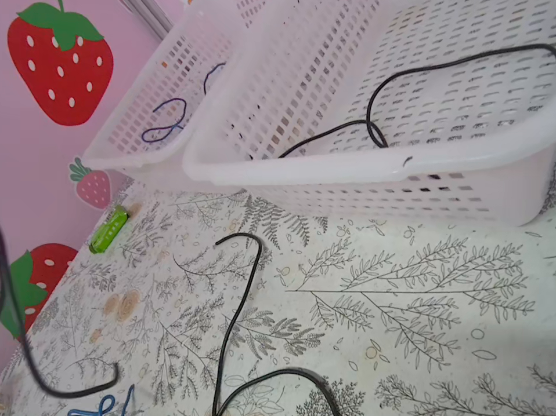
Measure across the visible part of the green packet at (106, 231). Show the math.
True size ≈ 7.5 cm
Endpoints: (93, 252), (123, 208)
Size in the image = √((123 − 93)² + (252 − 208)²) = 53 px
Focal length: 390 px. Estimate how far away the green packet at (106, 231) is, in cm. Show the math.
Depth = focal length × true size / size in the image = 390 × 7.5 / 53 = 55.2 cm
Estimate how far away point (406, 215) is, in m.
0.25
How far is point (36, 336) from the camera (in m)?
0.57
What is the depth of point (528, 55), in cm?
28.6
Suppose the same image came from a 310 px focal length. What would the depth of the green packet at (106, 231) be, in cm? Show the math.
Depth = focal length × true size / size in the image = 310 × 7.5 / 53 = 43.9 cm
